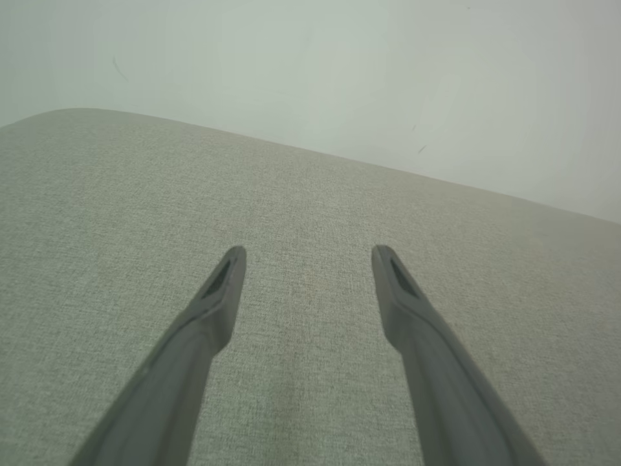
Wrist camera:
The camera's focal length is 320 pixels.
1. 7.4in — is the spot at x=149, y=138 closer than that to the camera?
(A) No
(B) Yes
(A) No
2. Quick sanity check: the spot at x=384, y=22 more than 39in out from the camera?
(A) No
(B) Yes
(A) No
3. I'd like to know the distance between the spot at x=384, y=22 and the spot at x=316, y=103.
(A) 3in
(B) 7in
(B) 7in
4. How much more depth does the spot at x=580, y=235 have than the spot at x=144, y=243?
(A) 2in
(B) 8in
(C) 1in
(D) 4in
(B) 8in
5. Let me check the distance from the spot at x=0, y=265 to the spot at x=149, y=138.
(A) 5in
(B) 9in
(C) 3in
(B) 9in
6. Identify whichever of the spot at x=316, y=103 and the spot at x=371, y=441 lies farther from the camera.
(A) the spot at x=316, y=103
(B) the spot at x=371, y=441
(A) the spot at x=316, y=103
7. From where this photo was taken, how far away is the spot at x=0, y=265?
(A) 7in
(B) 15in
(A) 7in
